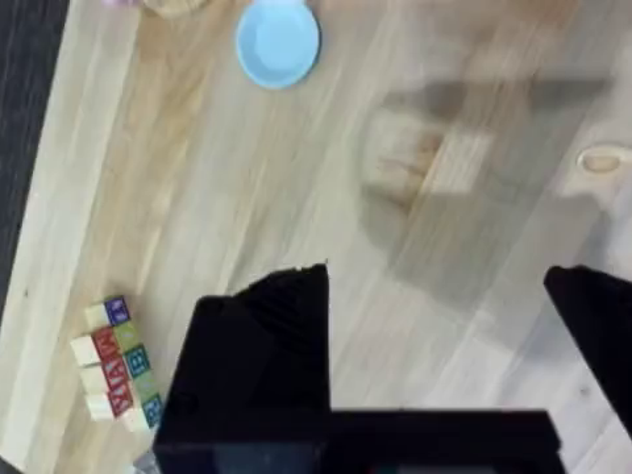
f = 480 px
Determine the distance from point (x=303, y=55) to point (x=423, y=87).
[A] 0.186 m
[B] 0.110 m
=> [B] 0.110 m
How distant is point (x=327, y=248) from point (x=317, y=162)?
[A] 0.013 m
[B] 0.024 m
[C] 0.081 m
[D] 0.044 m
=> [C] 0.081 m
Judging by depth only, is point (x=303, y=55) nearer to the viewer than point (x=9, y=175)?
[A] Yes
[B] No
=> [A] Yes
Give the depth of point (x=327, y=248) relative to the camera.
[A] 0.458 m
[B] 0.995 m
=> [A] 0.458 m
Depth reading at point (x=423, y=87)?
[A] 0.241 m
[B] 0.404 m
[C] 0.679 m
[D] 1.140 m
=> [B] 0.404 m
For this image, determine the depth of point (x=236, y=24).
[A] 0.268 m
[B] 0.450 m
=> [B] 0.450 m
What's the depth of point (x=248, y=103) in this frame?
[A] 0.128 m
[B] 0.242 m
[C] 0.459 m
=> [C] 0.459 m
